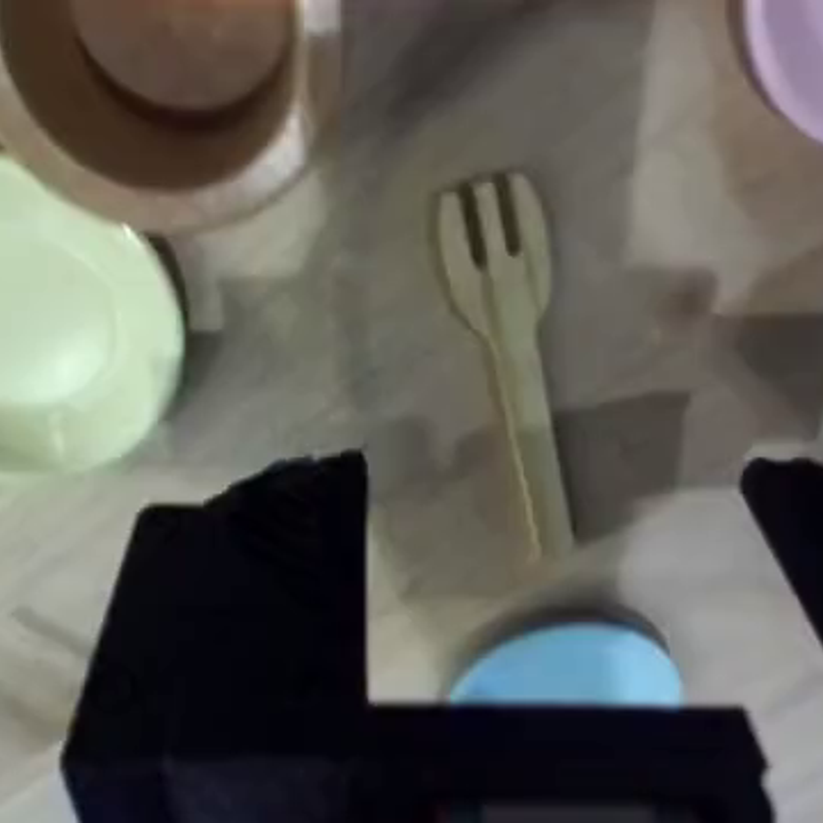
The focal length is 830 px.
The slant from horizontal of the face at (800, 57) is 21°.
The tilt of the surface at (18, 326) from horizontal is 1°.
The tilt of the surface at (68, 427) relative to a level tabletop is 25°.
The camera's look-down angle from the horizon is 61°.
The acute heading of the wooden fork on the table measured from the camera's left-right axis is 74°.
